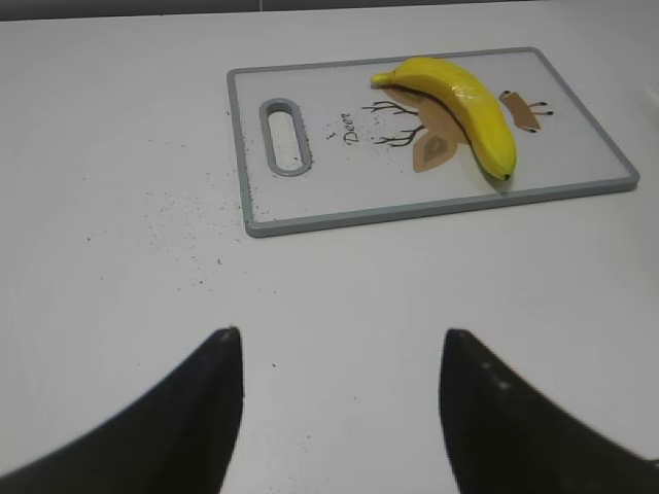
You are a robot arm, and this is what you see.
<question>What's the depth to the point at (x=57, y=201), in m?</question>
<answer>0.43 m</answer>
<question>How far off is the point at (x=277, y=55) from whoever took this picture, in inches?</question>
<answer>22 in</answer>
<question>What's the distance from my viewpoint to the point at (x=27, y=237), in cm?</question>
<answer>40 cm</answer>
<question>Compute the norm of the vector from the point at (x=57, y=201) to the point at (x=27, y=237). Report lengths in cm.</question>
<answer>4 cm</answer>
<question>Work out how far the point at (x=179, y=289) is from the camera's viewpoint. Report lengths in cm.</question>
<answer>38 cm</answer>
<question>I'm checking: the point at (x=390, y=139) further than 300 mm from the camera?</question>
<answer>yes</answer>
